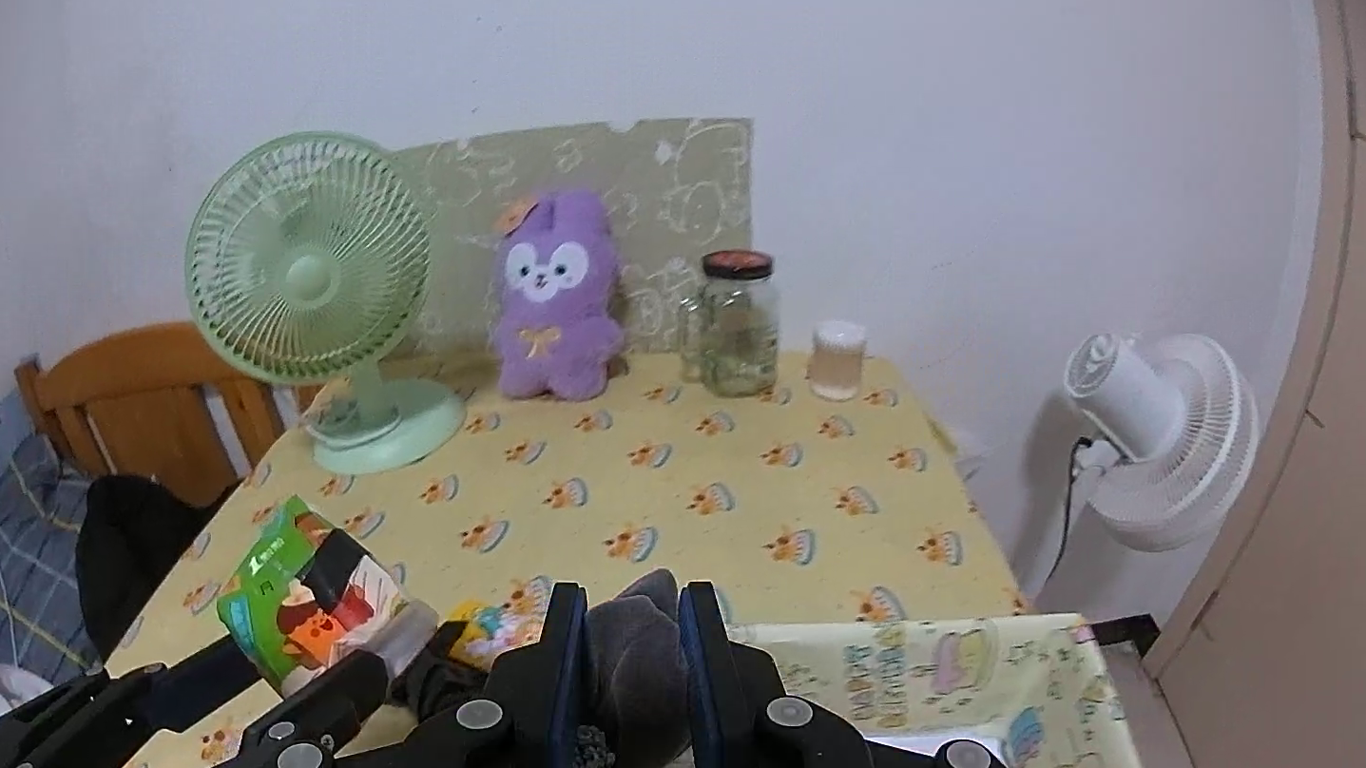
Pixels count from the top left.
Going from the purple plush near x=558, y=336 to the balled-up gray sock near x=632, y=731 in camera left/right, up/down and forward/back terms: 73mm right, 171mm down and 485mm back.
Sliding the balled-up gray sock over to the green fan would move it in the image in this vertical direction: up.
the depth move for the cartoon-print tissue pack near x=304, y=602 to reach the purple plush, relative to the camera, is farther
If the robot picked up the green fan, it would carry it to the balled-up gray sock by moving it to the right in the frame.
